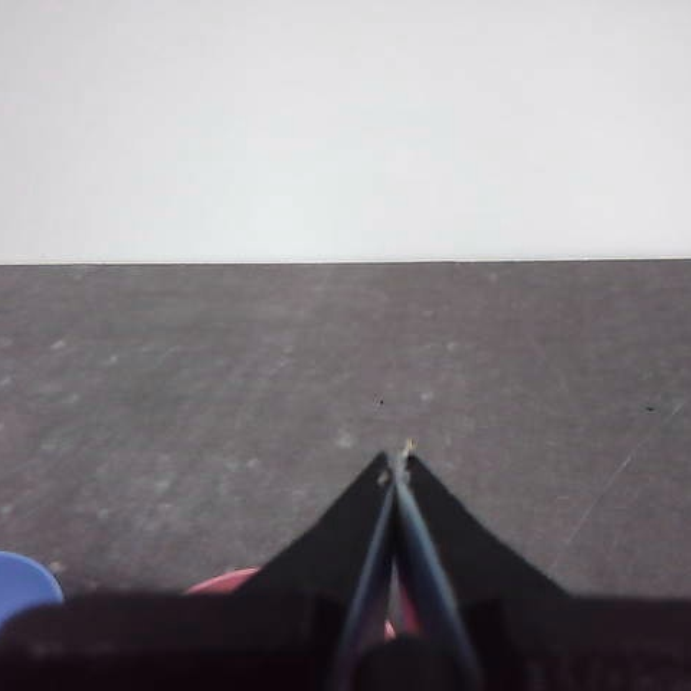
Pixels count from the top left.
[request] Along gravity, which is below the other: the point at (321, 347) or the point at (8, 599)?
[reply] The point at (321, 347) is lower.
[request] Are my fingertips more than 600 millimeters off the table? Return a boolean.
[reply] False
